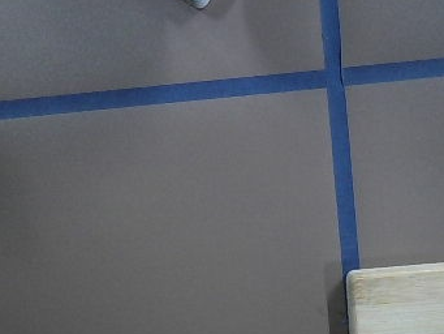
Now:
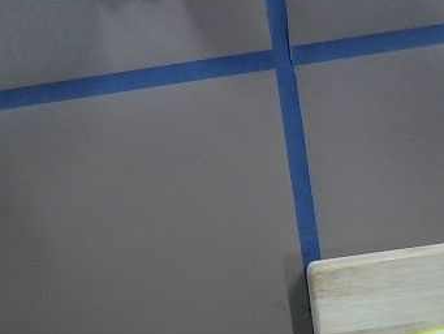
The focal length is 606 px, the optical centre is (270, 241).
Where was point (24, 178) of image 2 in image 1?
[85, 177]
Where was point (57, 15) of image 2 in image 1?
[127, 27]
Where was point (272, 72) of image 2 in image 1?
[324, 91]
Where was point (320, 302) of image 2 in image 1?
[359, 308]
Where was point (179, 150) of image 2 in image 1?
[232, 159]
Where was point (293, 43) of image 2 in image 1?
[345, 65]
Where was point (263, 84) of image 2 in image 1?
[314, 101]
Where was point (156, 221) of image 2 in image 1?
[207, 224]
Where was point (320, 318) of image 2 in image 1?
[358, 324]
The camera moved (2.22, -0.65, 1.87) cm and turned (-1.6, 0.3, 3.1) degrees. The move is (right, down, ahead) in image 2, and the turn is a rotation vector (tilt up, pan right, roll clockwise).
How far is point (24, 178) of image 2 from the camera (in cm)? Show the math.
Same point in image 1: (85, 177)
Lens distortion: small
With the camera's turn undone = (85, 177) rotated by (1.6, -0.3, -3.1) degrees = (77, 170)
Disparity in x = 77 − 24 = 53 px
Pixels from centre = 77 − 270 = -193 px
Depth = (focal length × move right − pixels from centre × move ahead) ÷ disparity = (606 × 2.22 − (-193) × 1.87) ÷ 53 = (1345.32 − (-360.91)) ÷ 53 = 1706.23 ÷ 53 = 32.2 cm
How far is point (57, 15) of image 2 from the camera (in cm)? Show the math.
Same point in image 1: (127, 27)
Lens distortion: small
With the camera's turn undone = (127, 27) rotated by (1.6, -0.3, -3.1) degrees = (110, 16)
Disparity in x = 110 − 57 = 53 px
Pixels from centre = 110 − 270 = -160 px
Depth = (focal length × move right − pixels from centre × move ahead) ÷ disparity = (606 × 2.22 − (-160) × 1.87) ÷ 53 = (1345.32 − (-299.2)) ÷ 53 = 1644.52 ÷ 53 = 31.0 cm
